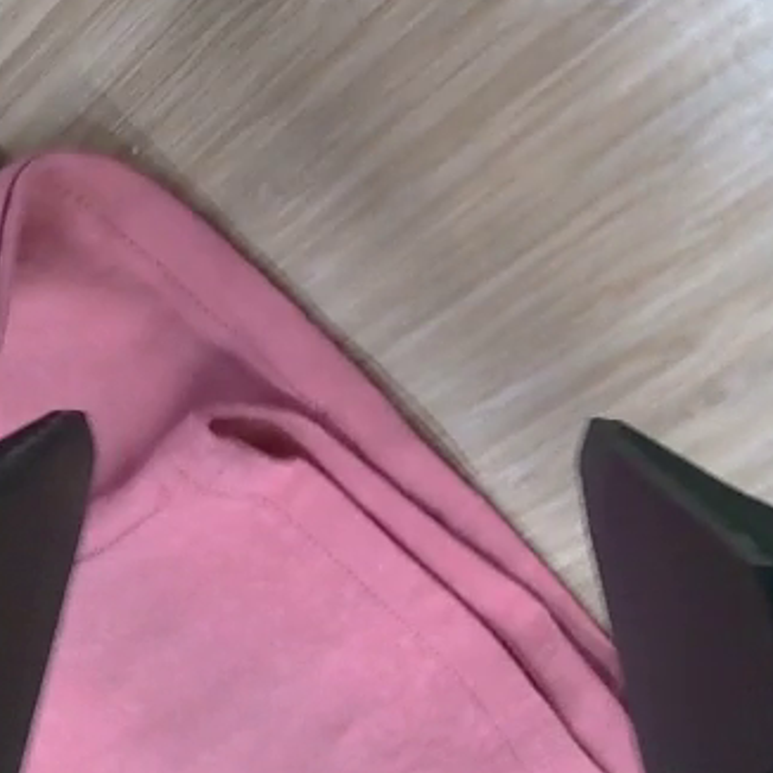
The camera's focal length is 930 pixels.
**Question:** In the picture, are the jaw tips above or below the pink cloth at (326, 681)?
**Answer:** Above.

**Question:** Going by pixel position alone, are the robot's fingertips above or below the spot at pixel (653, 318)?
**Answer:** Below.

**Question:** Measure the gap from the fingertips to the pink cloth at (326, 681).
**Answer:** Approx. 4.3 in.

